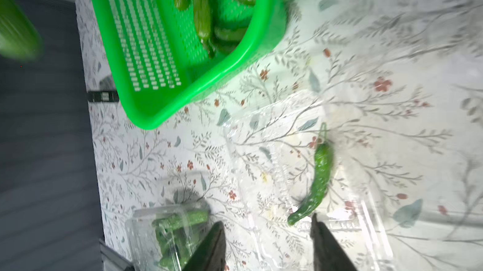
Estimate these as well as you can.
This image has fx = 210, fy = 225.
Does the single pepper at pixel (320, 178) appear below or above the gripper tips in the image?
above

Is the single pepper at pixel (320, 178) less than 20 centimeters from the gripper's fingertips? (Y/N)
Y

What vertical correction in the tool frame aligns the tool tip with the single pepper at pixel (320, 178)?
6.7 centimeters down

